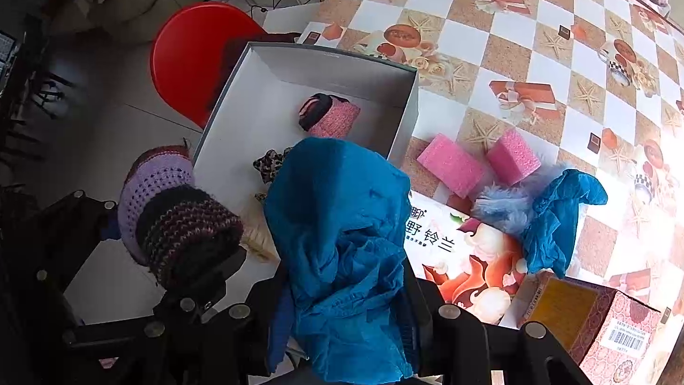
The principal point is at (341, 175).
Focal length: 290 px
Relative to the camera, where is the pink sponge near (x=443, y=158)? Axes are x right, y down, z forward; units are millimetres.
108, -26, 307

